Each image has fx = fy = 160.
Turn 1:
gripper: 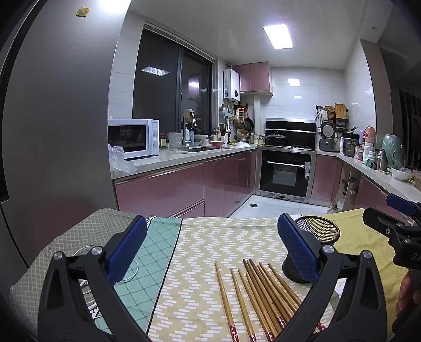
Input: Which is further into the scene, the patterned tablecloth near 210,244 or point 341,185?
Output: point 341,185
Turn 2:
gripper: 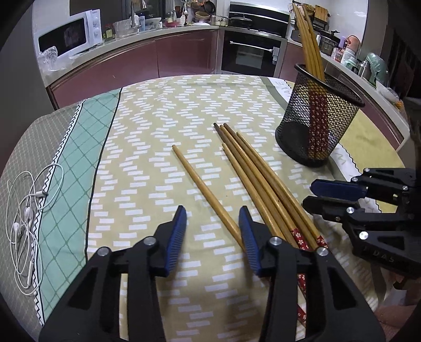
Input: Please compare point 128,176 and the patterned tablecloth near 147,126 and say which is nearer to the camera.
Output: point 128,176
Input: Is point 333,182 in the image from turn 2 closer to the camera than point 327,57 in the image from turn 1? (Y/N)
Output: Y
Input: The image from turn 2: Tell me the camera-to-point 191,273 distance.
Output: 0.3 feet
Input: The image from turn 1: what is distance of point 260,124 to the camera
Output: 9.1 feet
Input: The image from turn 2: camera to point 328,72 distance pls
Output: 3.3 feet
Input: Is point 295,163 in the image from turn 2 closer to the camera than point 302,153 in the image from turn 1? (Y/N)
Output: Y
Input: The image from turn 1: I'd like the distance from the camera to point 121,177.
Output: 2.3 feet
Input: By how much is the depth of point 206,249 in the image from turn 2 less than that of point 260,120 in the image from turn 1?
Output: 8.7 feet
